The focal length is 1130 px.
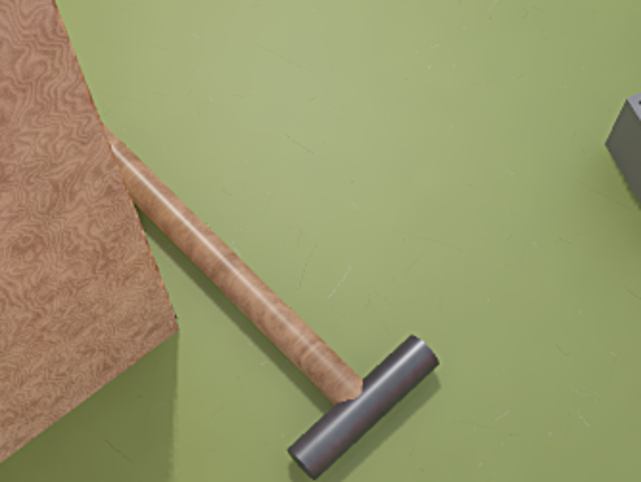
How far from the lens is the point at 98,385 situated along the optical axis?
741mm

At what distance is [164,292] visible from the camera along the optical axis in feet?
2.282

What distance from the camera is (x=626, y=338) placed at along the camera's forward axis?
75.9 centimetres

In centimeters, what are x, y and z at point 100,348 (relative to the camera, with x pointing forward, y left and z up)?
(69.5, 13.7, -6.7)

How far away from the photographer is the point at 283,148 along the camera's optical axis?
81.6 centimetres

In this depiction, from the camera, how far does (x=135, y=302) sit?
67.6 centimetres

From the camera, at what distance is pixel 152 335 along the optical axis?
29.03 inches

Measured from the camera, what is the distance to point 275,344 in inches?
29.31

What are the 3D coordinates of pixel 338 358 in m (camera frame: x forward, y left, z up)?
(0.734, -0.011, -0.076)

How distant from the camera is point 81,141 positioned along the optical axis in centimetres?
49.7

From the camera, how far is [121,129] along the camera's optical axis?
0.823 m
